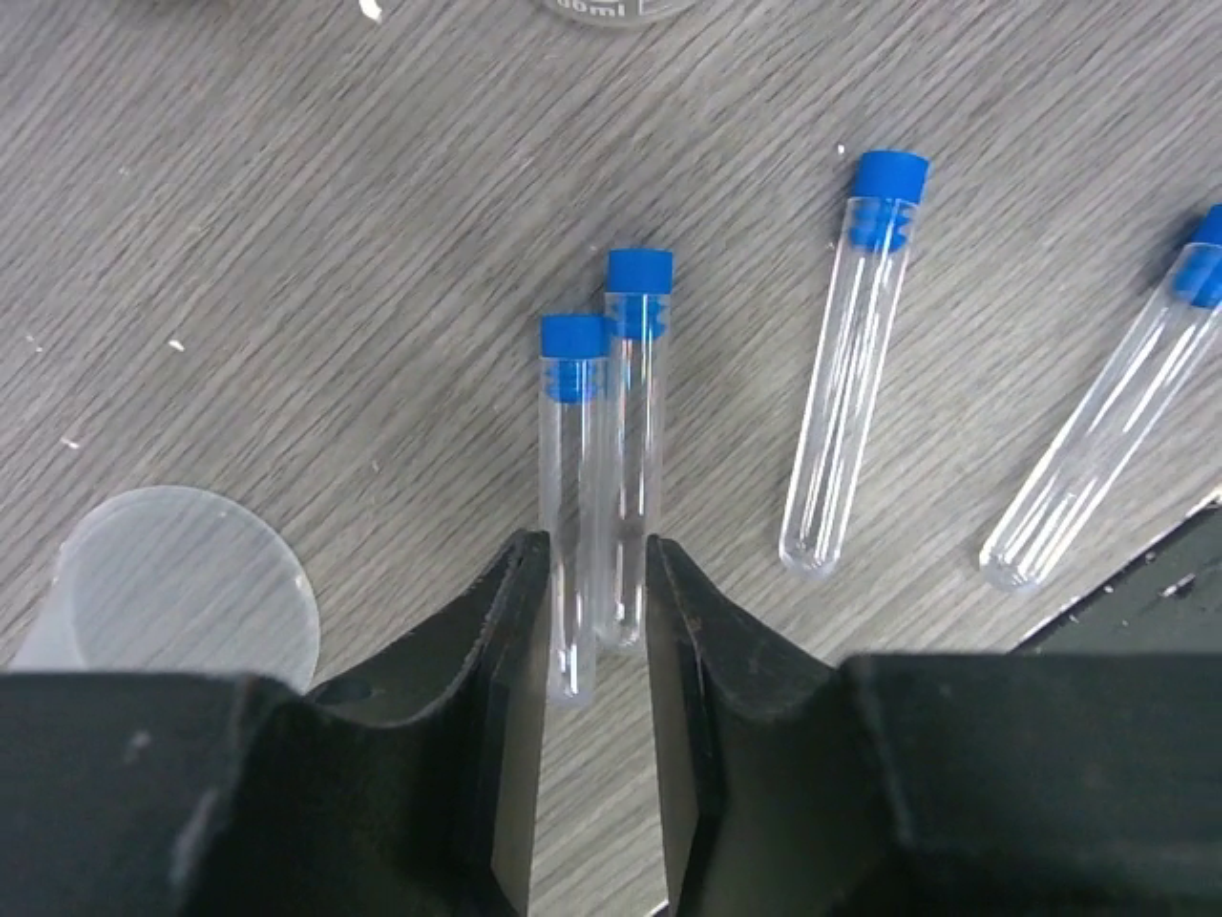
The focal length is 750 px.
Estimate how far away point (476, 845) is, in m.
0.069
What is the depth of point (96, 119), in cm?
15.2
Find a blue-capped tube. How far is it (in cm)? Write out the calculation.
Pixel: (875, 239)
Opposite edges: (800, 571), (895, 152)
Apparent span = sqrt((895 - 800)**2 + (571 - 152)**2) = 430 px
Real span ~ 8.6 cm
Distance from the camera = focal length * real span / apparent span = 750 * 8.6 / 430 = 15.0 cm
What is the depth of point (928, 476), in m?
0.158
